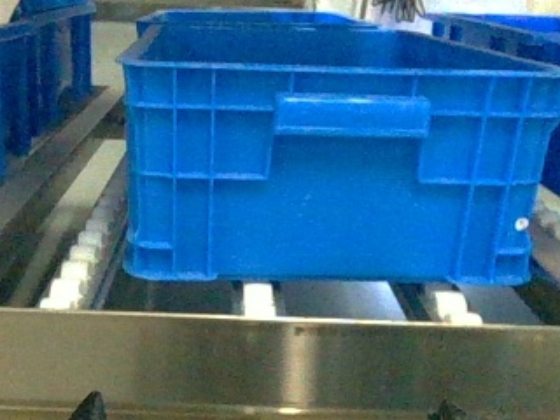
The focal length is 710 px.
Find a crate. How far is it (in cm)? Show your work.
Pixel: (342, 167)
Endpoints: (127, 144), (547, 150)
Apparent size = sqrt((547 - 127)**2 + (150 - 144)**2) = 420 px
Actual size ~ 29.7 cm
Distance = focal length * actual size / apparent size = 710 * 29.7 / 420 = 50.2 cm
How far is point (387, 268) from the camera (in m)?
0.535
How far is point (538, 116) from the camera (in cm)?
48.3
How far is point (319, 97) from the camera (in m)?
0.464
